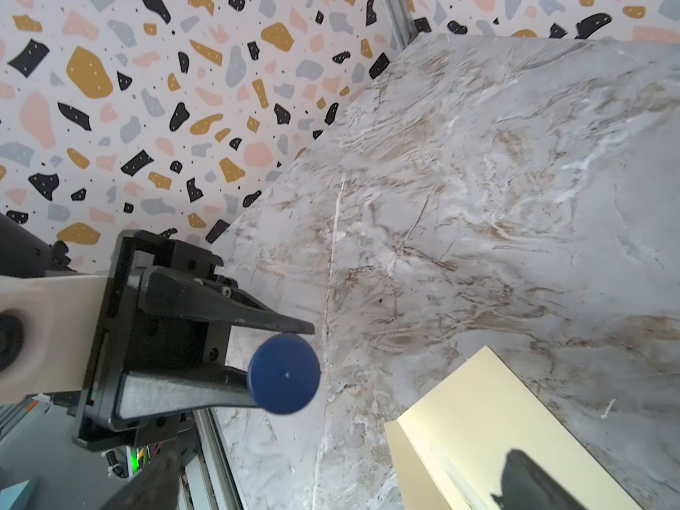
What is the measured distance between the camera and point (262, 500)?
356 mm

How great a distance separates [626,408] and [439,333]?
15.6 cm

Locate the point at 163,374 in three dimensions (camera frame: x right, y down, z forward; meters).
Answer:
(-0.081, 0.052, 0.158)

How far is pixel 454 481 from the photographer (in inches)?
11.20

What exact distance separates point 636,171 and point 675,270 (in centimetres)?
11.5

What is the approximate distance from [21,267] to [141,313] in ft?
0.28

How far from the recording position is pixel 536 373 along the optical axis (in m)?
0.30

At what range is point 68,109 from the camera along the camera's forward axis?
566 mm

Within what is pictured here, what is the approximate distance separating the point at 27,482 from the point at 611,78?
99.4cm

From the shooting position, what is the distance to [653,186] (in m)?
0.34

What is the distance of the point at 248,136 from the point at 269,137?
1.73 inches

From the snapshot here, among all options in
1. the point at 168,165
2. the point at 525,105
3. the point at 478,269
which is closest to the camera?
the point at 478,269

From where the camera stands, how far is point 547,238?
0.36 m

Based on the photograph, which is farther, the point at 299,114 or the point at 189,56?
the point at 299,114

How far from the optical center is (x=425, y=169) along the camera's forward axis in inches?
20.23

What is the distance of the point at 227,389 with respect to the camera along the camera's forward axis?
14.9 centimetres

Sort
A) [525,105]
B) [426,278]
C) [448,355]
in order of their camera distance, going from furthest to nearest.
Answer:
[525,105], [426,278], [448,355]

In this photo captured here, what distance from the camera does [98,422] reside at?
15.6 cm

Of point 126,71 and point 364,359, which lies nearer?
point 364,359

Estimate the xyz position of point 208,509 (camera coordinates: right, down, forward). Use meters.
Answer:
(-0.147, 0.266, 0.379)

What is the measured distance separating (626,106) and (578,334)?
27.9 centimetres

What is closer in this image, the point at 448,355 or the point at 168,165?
the point at 448,355

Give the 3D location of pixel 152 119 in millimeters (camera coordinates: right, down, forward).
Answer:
(-333, -224, 629)
